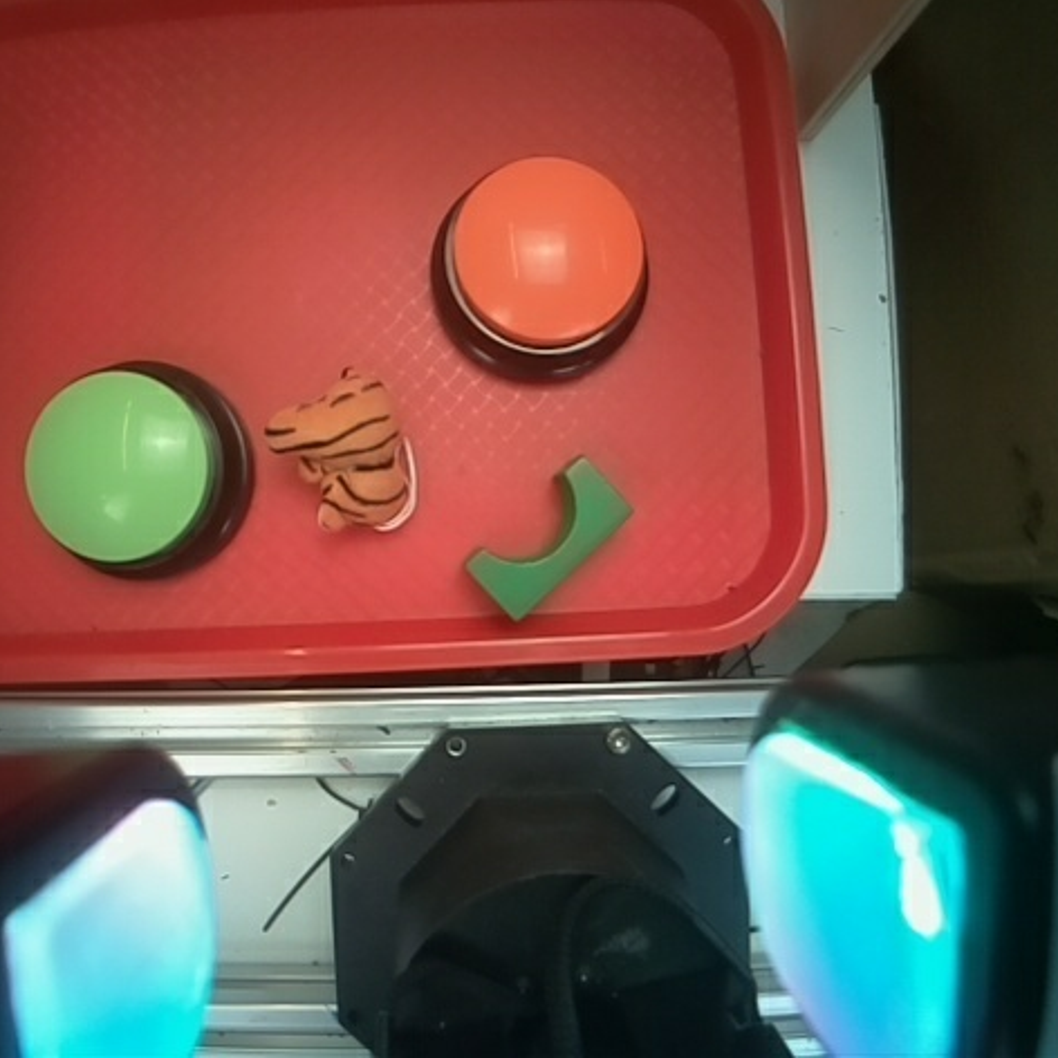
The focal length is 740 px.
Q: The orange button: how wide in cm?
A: 7.5cm
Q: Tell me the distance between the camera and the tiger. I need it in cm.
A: 26.5cm
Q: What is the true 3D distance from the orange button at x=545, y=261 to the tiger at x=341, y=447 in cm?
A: 10.0cm
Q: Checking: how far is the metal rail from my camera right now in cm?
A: 29.3cm
